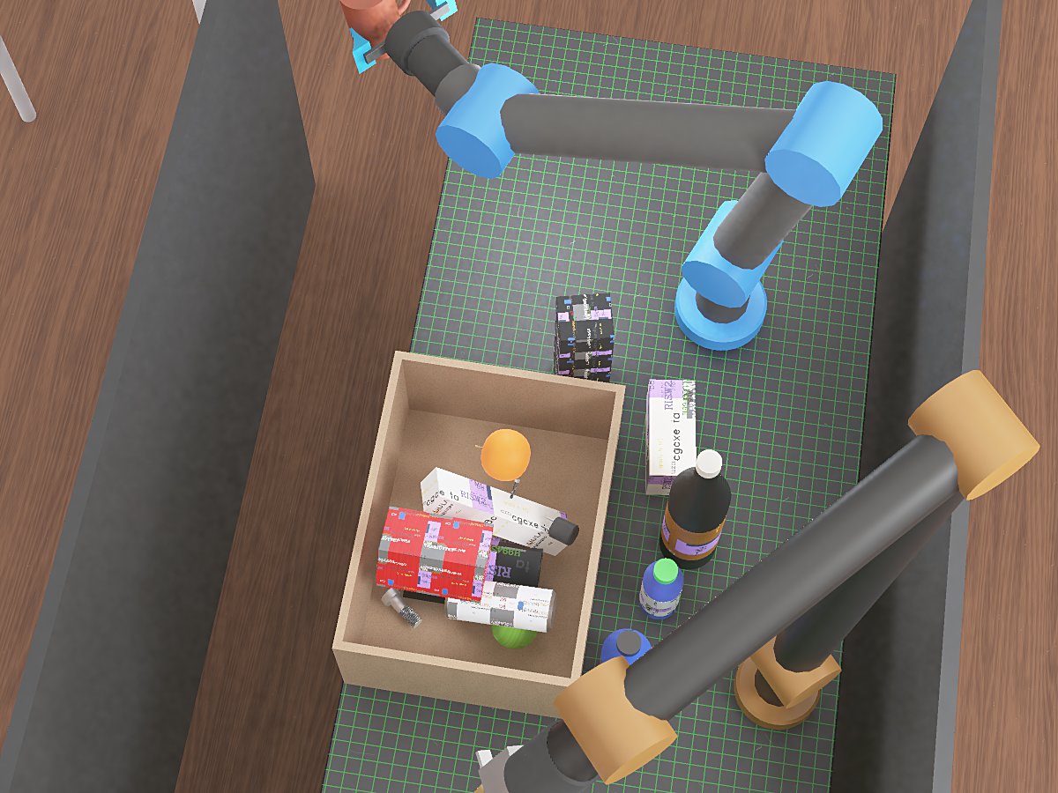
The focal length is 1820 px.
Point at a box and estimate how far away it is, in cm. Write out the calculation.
Position in the image: (434, 554)
Edges: (379, 545), (487, 563)
Size in the image = √((487 - 379)² + (563 - 545)²) = 109 px
Physical size ≈ 13.3 cm
Distance = focal length · physical size / size in the image = 1820 · 13.3 / 109 = 222.1 cm
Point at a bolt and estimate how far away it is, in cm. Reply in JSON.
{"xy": [400, 606], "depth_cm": 236.3}
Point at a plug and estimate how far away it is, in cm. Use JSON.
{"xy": [562, 530], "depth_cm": 230.1}
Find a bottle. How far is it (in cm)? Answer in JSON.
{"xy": [661, 589], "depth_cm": 228.5}
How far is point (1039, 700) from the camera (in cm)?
296.8
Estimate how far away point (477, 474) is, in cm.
245.7
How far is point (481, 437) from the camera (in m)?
2.48
